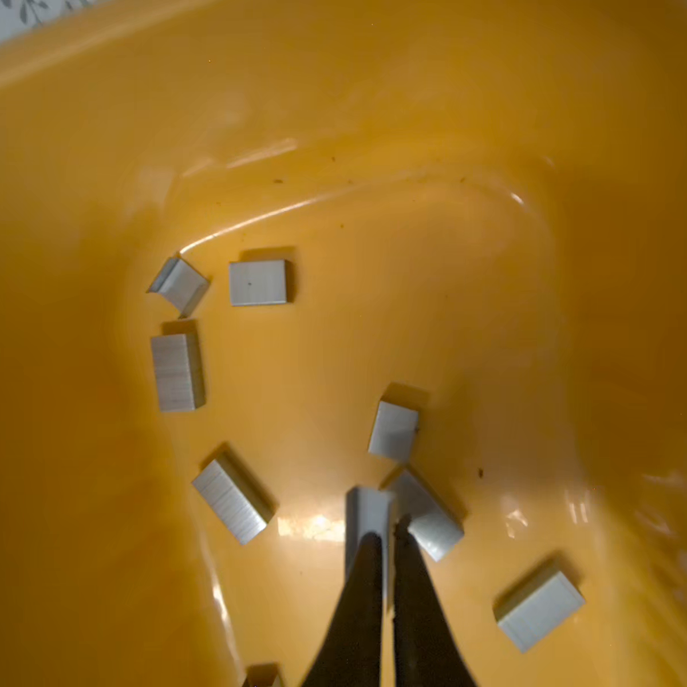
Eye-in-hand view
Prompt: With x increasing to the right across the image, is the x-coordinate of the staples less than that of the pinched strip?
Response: yes

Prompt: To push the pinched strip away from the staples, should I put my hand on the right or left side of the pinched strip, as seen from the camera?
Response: left

